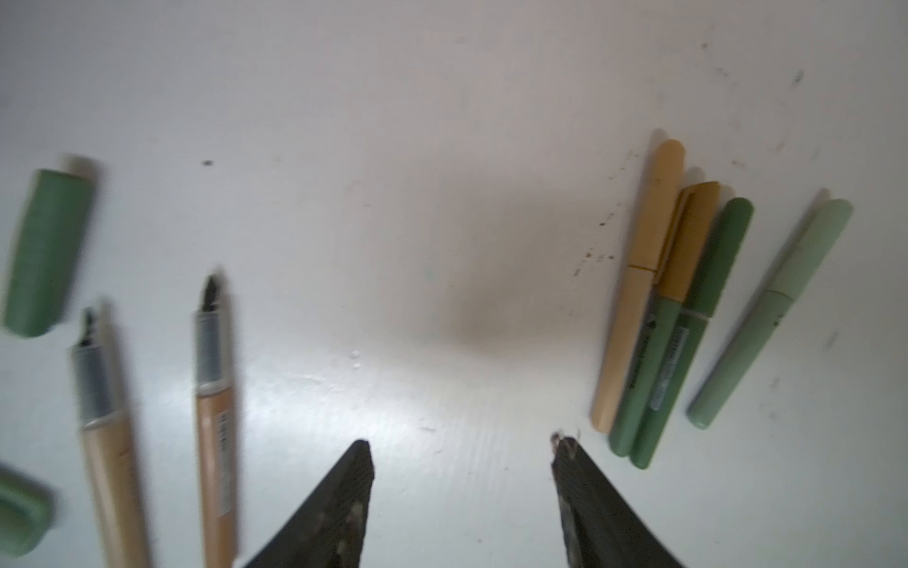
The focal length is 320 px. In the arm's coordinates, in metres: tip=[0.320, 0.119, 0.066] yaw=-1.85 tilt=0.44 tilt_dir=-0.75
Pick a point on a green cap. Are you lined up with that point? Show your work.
Green cap: pixel (717, 261)
Going straight down, the gripper lands at: (436, 377)
Offset right in the picture ≈ 0.138 m
Offset up in the picture ≈ 0.051 m
Picture right, in the arm's axes = (cos(yaw), sin(yaw)) = (cos(-1.85), sin(-1.85)) = (-0.276, -0.961)
Picture up, in the arm's axes = (-sin(yaw), cos(yaw)) = (0.961, -0.276)
Move = offset right × picture right + offset up × picture up = 0.138 × (-0.276, -0.961) + 0.051 × (0.961, -0.276) = (0.011, -0.147) m
Goal = tip + move = (0.320, 0.119) + (0.011, -0.147) = (0.331, -0.028) m
Distance to move = √(0.011² + (-0.147)²) = 0.147 m
Lined up (within 0.02 m)? 0.147 ≥ 0.02, so no
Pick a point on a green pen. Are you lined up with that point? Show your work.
Green pen: pixel (729, 231)
Going straight down, the gripper lands at: (436, 377)
Offset right in the picture ≈ 0.145 m
Offset up in the picture ≈ 0.065 m
Picture right, in the arm's axes = (cos(yaw), sin(yaw)) = (cos(-1.85), sin(-1.85)) = (-0.276, -0.961)
Picture up, in the arm's axes = (-sin(yaw), cos(yaw)) = (0.961, -0.276)
Move = offset right × picture right + offset up × picture up = 0.145 × (-0.276, -0.961) + 0.065 × (0.961, -0.276) = (0.022, -0.157) m
Goal = tip + move = (0.320, 0.119) + (0.022, -0.157) = (0.342, -0.038) m
Distance to move = √(0.022² + (-0.157)²) = 0.159 m
Lined up (within 0.02 m)? 0.159 ≥ 0.02, so no
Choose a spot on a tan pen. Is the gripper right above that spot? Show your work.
Tan pen: pixel (215, 424)
Going straight down, the gripper lands at: (436, 377)
Offset right in the picture ≈ -0.092 m
Offset up in the picture ≈ -0.010 m
Picture right, in the arm's axes = (cos(yaw), sin(yaw)) = (cos(-1.85), sin(-1.85)) = (-0.276, -0.961)
Picture up, in the arm's axes = (-sin(yaw), cos(yaw)) = (0.961, -0.276)
Move = offset right × picture right + offset up × picture up = -0.092 × (-0.276, -0.961) + (-0.010) × (0.961, -0.276) = (0.016, 0.091) m
Goal = tip + move = (0.320, 0.119) + (0.016, 0.091) = (0.336, 0.210) m
Distance to move = √(0.016² + 0.091²) = 0.092 m
Lined up (within 0.02 m)? 0.092 ≥ 0.02, so no
